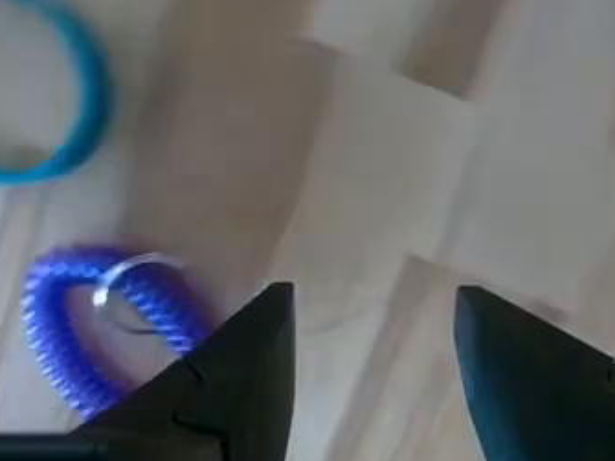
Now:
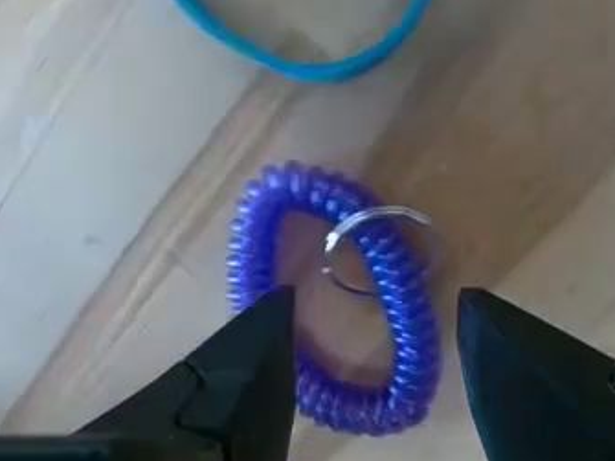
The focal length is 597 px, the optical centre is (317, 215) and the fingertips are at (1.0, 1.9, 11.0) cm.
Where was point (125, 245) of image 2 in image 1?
out of view
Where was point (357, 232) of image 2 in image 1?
[119, 284]
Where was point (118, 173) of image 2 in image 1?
out of view
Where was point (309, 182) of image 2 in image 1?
[75, 257]
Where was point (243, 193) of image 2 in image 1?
[27, 284]
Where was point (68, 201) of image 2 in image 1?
out of view
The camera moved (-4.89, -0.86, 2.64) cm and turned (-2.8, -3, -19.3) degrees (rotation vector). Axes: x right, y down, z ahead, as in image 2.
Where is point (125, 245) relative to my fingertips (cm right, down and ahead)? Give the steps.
Same point in image 1: out of view, so can't triangulate
Estimated depth ≈ 13.2 cm
Right of the camera = (x − centre x) × depth ÷ focal length = (125 − 317) × 13.2 ÷ 597 = -4.2 cm
Down from the camera = (y − centre y) × depth ÷ focal length = (245 − 215) × 13.2 ÷ 597 = 0.7 cm
From the fingertips = (right, down, depth) − fingertips = (-4.2, 0.7, 13.2) − (1.0, 1.9, 11.0) = (-5.2, -1.2, 2.2) cm
Between the fingers? no
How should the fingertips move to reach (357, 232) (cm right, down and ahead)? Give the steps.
Same point in image 1: (119, 284)
Lens distortion: small
With the camera's turn undone = (119, 284) rotated by (2.8, 3, 19.3) degrees = (146, 191)
Parallax in x = 146 − 357 = -211 px
Pixels from centre = 146 − 317 = -171 px
Depth = (focal length × move right − pixels from centre × move ahead) ÷ parallax = (597 × (-4.89) − (-171) × 2.64) ÷ (-211) = (-2919.33 − (-451.44)) ÷ (-211) = -2467.89 ÷ (-211) = 11.7 cm
Right of the camera = (x − centre x) × depth ÷ focal length = (357 − 317) × 11.7 ÷ 597 = 0.8 cm
Down from the camera = (y − centre y) × depth ÷ focal length = (232 − 215) × 11.7 ÷ 597 = 0.3 cm
From the fingertips = (right, down, depth) − fingertips = (0.8, 0.3, 11.7) − (1.0, 1.9, 11.0) = (-0.2, -1.6, 0.7) cm
Between the fingers? maybe
